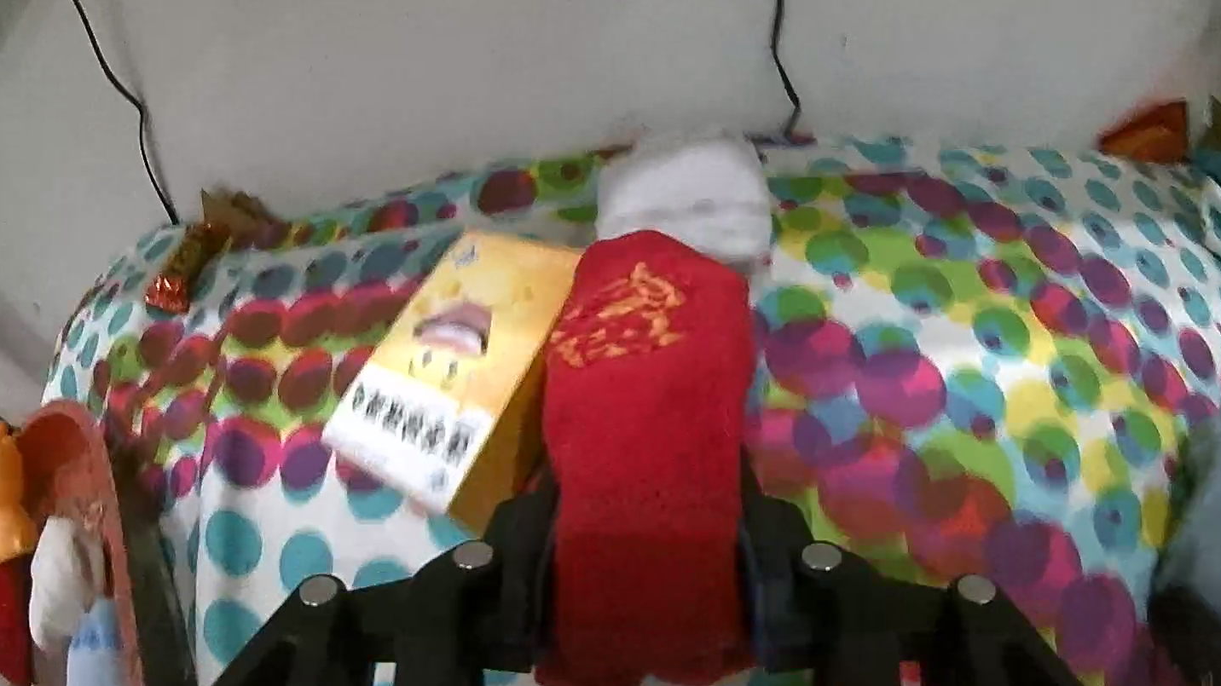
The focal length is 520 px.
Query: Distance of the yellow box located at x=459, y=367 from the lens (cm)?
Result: 14 cm
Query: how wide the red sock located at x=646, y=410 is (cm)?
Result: 3 cm
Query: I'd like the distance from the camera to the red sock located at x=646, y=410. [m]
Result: 0.09 m
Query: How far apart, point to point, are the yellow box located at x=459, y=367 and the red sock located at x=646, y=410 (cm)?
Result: 7 cm
